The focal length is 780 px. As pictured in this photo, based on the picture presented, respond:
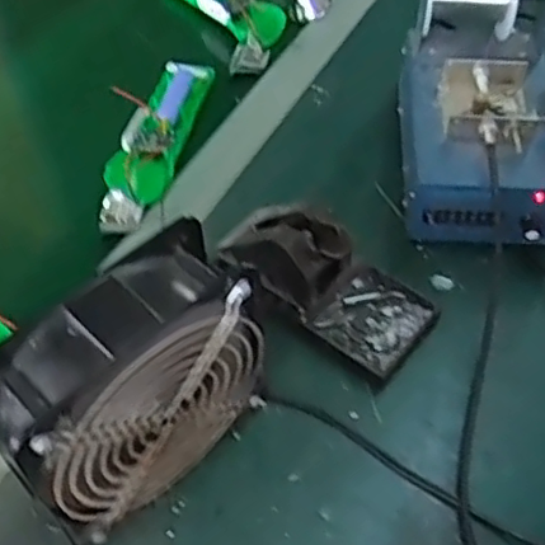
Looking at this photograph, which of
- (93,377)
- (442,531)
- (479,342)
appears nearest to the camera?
(93,377)

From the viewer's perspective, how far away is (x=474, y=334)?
0.51 meters

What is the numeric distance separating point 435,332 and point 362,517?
0.14 m

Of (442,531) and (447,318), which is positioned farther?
(447,318)

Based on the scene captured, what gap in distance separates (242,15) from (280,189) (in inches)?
7.06

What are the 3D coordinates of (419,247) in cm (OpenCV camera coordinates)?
(10.7, -1.9, 56.4)

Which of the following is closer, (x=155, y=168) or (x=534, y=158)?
(x=534, y=158)

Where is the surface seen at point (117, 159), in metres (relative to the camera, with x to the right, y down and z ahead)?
(-0.118, -0.087, 0.603)

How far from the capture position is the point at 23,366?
38.1cm

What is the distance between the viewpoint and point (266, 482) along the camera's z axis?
0.47m

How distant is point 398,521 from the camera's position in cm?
45.0

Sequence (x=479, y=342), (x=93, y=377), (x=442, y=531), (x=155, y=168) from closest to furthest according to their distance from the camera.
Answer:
(x=93, y=377) < (x=442, y=531) < (x=479, y=342) < (x=155, y=168)

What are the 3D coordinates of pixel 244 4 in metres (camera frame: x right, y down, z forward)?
(-0.025, -0.240, 0.699)

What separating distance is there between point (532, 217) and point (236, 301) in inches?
9.14

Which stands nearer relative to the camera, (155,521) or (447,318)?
(155,521)

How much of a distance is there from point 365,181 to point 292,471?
0.793ft

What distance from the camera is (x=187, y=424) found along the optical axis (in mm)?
440

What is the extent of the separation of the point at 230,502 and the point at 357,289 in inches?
6.66

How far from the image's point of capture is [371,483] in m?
0.47

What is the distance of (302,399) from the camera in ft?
1.64

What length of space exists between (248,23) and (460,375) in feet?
1.21

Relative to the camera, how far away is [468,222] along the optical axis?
53.3 cm

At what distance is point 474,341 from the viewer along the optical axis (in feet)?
1.68
